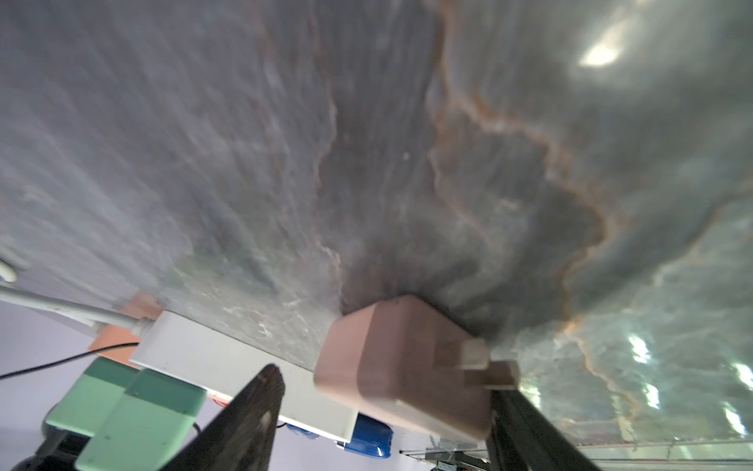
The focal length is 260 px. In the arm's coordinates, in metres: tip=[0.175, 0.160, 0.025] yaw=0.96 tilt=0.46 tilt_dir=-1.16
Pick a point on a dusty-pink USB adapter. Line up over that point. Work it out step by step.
Dusty-pink USB adapter: at (387, 358)
Where the gripper would land: (391, 329)
Offset right in the image ~ 0.003 m
Offset up in the image ~ 0.033 m (measured in the arm's xy plane; from this camera angle, the point appears below the landing spot)
Image right, in the arm's axes = (cos(yaw), sin(yaw)) = (cos(0.96), sin(0.96)) = (0.574, 0.819)
Image up, in the arm's axes = (-sin(yaw), cos(yaw)) = (-0.819, 0.574)
Move = offset right * image right + offset up * image up = 0.003 * (0.574, 0.819) + 0.033 * (-0.819, 0.574) = (-0.025, 0.021) m
New position = tip + move = (0.175, 0.160) + (-0.025, 0.021) = (0.150, 0.181) m
Distance to move = sqrt((-0.025)**2 + 0.021**2) = 0.033 m
Lined up before the move (within 0.02 m)? 0.033 >= 0.02, so no
